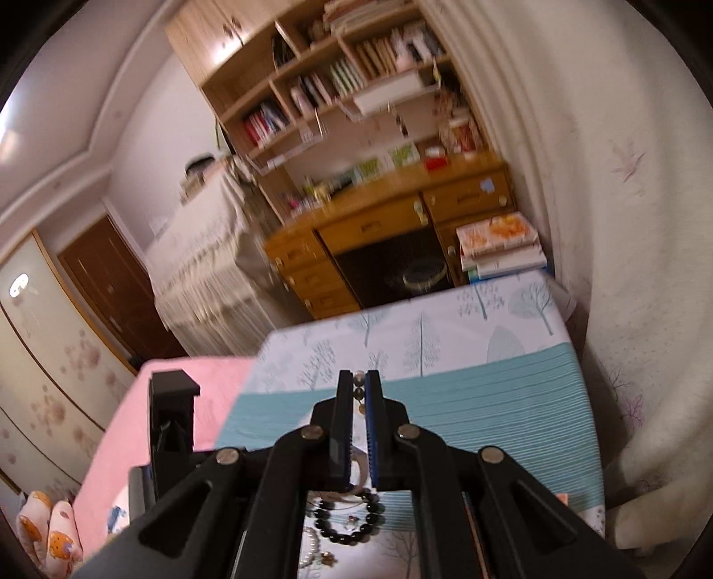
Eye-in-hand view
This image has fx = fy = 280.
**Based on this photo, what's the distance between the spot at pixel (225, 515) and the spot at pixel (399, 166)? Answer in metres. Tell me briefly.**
Best guess: 1.57 meters.

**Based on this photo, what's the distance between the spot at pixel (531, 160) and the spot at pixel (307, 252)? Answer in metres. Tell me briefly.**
Best guess: 1.04 meters.

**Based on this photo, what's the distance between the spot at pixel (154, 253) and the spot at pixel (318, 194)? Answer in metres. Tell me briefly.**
Best guess: 1.62 meters.

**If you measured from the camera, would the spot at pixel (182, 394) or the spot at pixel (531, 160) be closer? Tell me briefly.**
The spot at pixel (182, 394).

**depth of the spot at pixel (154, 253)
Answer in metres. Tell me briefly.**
Depth: 1.87 meters.

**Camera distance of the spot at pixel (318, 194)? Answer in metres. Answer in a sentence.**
I'd estimate 1.45 meters.

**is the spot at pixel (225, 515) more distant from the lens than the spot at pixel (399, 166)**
nope

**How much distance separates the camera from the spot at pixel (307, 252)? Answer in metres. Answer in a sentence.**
I'd estimate 1.28 meters.

